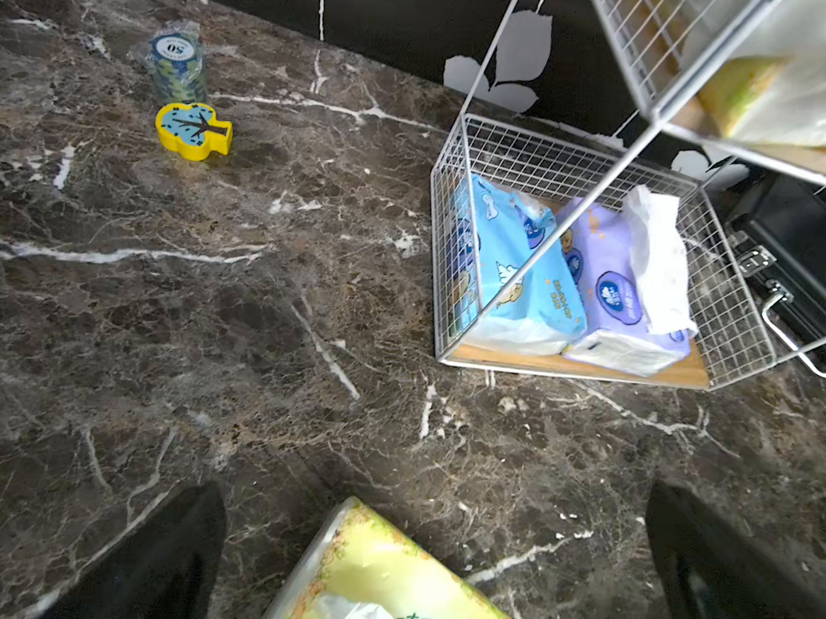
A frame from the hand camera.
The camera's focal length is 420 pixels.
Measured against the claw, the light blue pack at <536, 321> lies right.
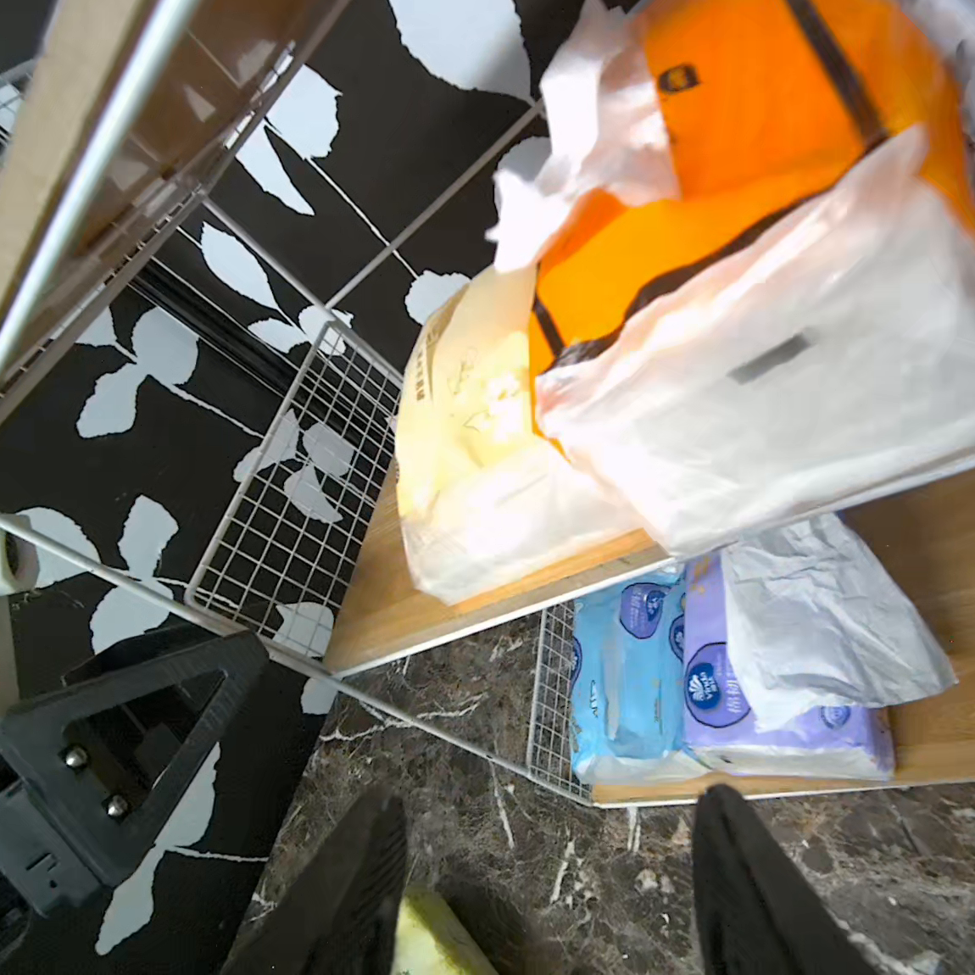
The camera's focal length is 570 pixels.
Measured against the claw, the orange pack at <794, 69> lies right.
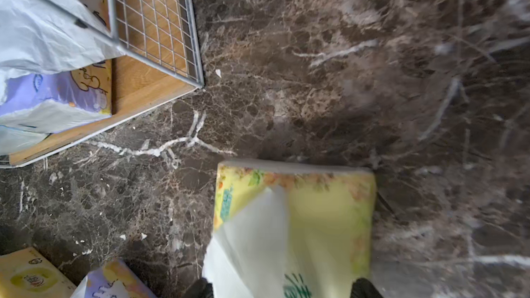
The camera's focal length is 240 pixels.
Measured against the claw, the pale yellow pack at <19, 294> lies left.
